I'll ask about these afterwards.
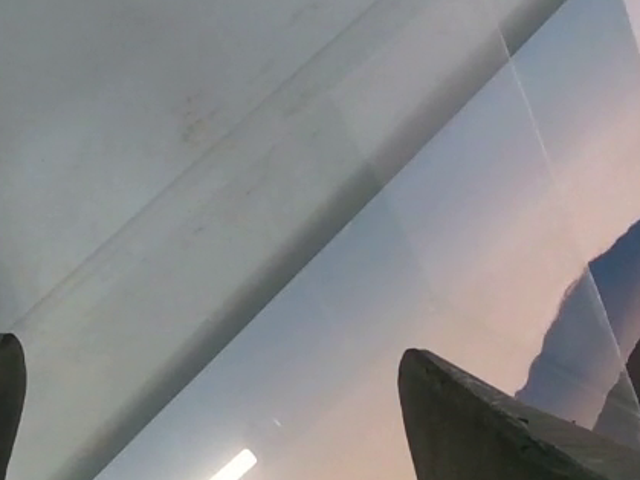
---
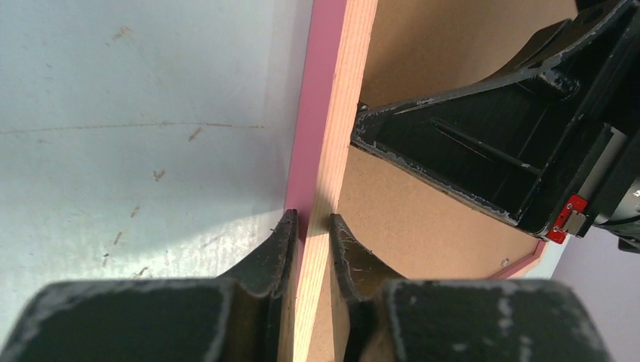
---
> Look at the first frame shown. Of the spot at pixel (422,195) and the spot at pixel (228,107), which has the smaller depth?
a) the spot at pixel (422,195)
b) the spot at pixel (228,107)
b)
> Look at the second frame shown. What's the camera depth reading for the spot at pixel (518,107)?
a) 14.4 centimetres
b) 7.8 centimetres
a)
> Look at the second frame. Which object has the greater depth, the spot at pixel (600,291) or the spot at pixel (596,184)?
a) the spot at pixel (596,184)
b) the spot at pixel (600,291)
b)
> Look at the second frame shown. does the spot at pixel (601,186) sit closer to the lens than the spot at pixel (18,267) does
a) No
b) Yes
a)
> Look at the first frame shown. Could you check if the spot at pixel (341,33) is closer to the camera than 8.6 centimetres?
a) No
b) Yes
a)
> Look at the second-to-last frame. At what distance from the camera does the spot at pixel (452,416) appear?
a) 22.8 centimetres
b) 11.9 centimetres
b)
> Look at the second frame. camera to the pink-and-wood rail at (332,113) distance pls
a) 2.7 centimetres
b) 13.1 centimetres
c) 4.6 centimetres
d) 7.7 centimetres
b)
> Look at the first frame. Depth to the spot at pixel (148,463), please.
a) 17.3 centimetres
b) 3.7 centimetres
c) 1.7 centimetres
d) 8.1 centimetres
a)
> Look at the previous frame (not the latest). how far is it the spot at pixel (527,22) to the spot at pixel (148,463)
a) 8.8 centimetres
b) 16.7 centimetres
b)
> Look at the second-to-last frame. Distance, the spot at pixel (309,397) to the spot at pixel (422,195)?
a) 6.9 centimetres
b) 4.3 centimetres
a)
